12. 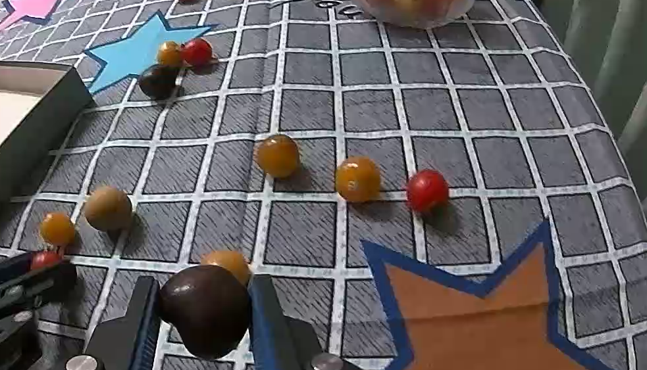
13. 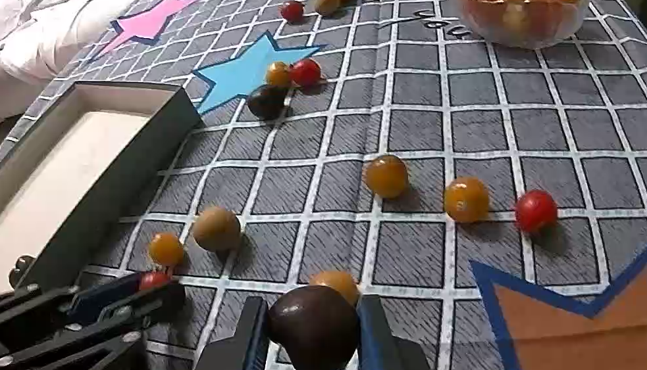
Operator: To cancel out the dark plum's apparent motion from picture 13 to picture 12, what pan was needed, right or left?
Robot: Left.
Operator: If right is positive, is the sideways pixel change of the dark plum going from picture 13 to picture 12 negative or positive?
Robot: Negative.
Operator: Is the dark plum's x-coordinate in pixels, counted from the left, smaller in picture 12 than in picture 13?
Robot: Yes.
